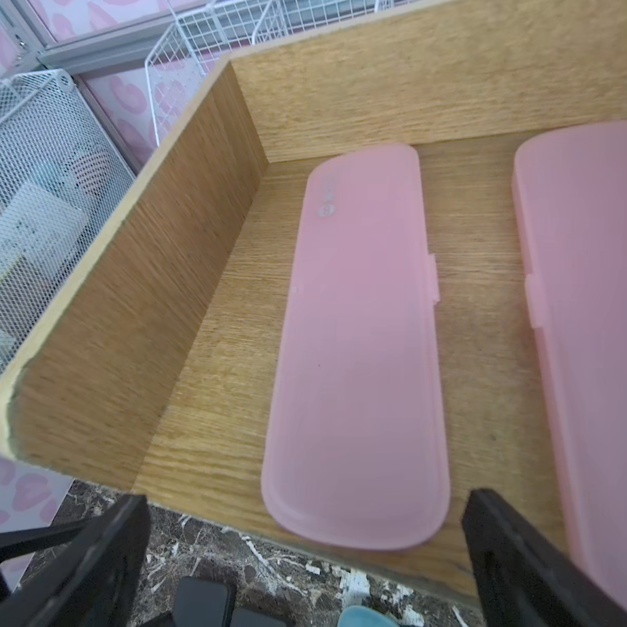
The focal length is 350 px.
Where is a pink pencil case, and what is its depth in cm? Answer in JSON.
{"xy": [353, 466], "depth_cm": 14.3}
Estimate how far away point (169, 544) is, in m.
0.480
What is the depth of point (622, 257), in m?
0.151
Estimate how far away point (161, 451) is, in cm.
18.7
